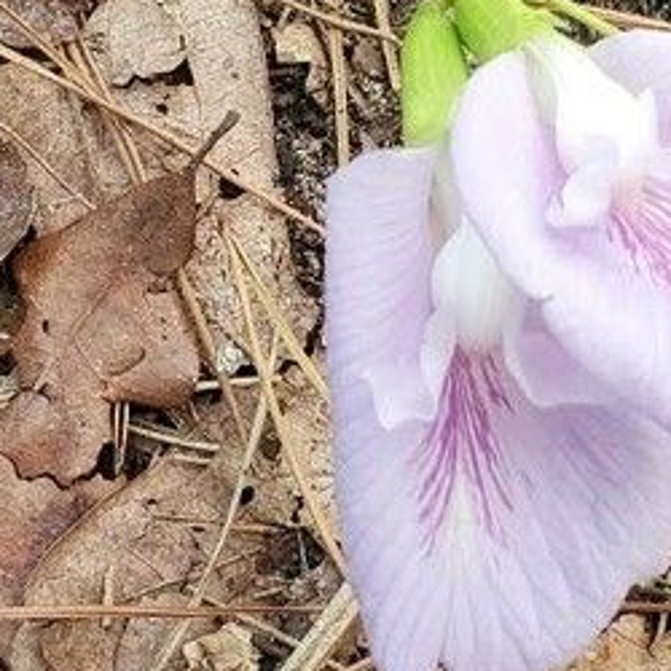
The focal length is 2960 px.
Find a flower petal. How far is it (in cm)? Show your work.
Position in the image: (471, 468)
Endpoints: (347, 167), (562, 661)
Apparent size = √((562 - 347)² + (661 - 167)²) = 539 px
True size ≈ 4.8 cm
Depth = focal length · true size / apparent size = 2960 · 4.8 / 539 = 26.4 cm
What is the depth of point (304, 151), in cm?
37.7
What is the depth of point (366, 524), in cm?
26.4
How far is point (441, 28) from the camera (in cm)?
28.6
